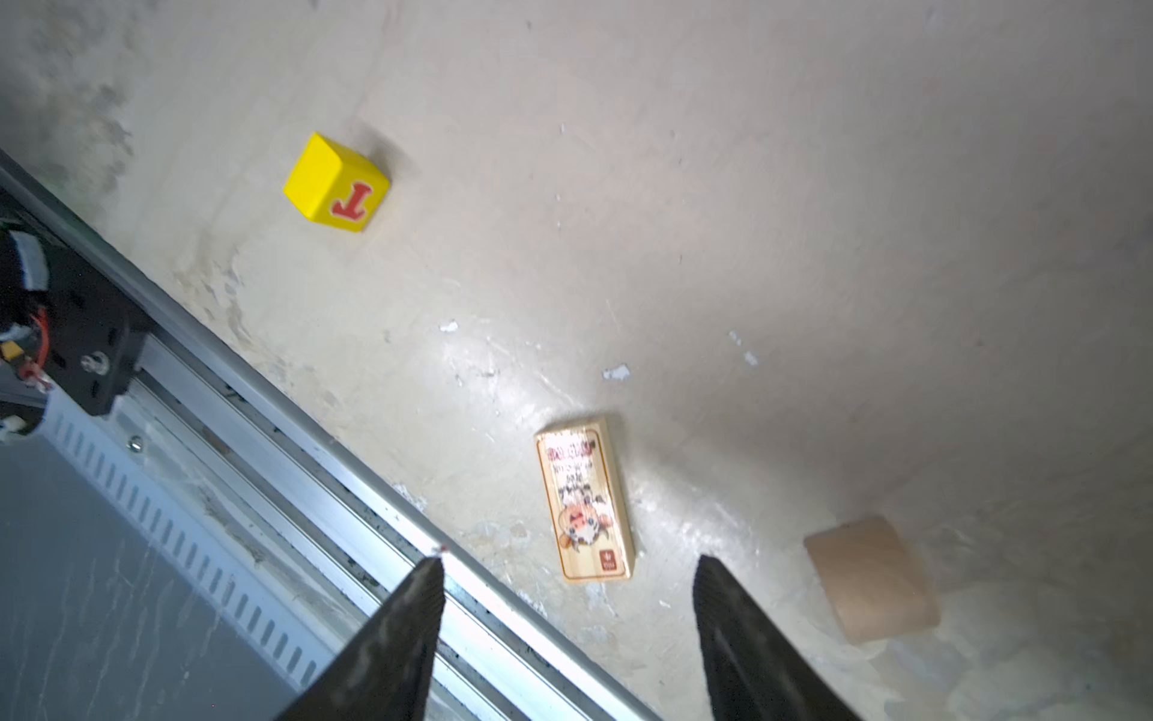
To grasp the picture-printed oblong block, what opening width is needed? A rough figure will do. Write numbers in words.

three centimetres

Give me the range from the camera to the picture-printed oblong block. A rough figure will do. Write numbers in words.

sixteen centimetres

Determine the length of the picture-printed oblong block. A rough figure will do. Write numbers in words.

six centimetres

